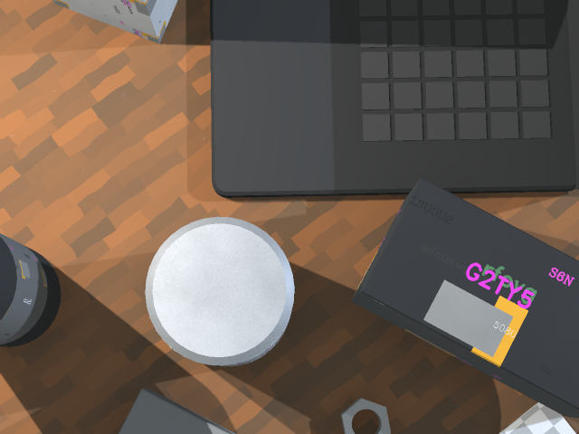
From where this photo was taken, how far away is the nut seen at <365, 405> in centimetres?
approx. 64.6 centimetres
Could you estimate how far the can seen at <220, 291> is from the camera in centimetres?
approx. 55.8 centimetres
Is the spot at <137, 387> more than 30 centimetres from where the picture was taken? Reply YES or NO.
YES
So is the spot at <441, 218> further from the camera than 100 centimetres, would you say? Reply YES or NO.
NO
